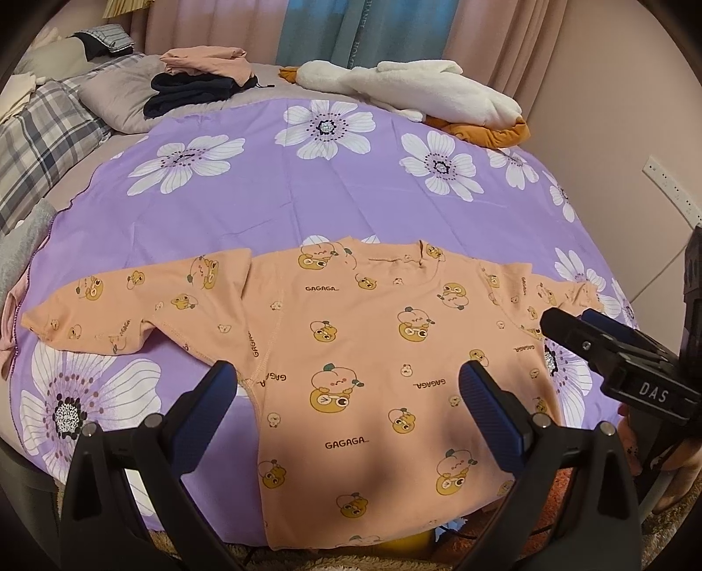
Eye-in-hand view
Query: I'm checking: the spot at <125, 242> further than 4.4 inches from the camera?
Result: yes
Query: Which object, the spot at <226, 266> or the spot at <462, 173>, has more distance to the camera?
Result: the spot at <462, 173>
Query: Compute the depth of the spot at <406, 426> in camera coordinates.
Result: 8.4 inches
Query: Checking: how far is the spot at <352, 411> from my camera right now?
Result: 8.3 inches
